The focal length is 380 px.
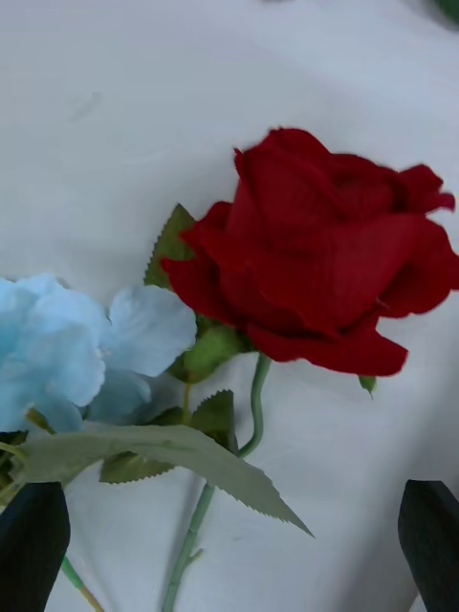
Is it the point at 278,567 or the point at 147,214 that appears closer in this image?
the point at 147,214

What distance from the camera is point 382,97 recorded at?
14.7cm

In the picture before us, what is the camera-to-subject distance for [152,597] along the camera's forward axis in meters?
0.200

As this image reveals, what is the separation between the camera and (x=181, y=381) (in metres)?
0.173

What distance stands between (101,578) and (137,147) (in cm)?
21.8

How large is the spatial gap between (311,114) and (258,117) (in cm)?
2.1

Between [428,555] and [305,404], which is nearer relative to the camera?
[428,555]

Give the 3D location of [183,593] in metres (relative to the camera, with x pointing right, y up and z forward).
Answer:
(-0.022, -0.153, 0.199)

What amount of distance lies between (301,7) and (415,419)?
18.0 cm

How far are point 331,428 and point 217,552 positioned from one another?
0.294 ft

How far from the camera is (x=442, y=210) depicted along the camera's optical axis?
0.155m

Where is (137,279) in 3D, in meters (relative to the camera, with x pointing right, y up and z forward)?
(-0.039, 0.012, 0.166)

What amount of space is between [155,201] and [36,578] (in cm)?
13.0

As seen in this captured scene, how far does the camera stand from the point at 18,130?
15.5 centimetres

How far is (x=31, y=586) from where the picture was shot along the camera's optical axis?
79 millimetres

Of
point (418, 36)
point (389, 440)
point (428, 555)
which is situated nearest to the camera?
point (428, 555)

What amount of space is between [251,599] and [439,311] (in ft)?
0.579

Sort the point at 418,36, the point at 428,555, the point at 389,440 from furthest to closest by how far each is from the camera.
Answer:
the point at 389,440 → the point at 418,36 → the point at 428,555

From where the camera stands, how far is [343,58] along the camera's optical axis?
0.145m

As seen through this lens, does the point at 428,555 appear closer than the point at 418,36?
Yes

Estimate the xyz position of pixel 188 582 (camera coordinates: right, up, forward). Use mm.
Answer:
(-19, -146, 197)

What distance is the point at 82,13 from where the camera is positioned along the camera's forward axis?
146 mm

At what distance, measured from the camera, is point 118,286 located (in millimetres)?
167
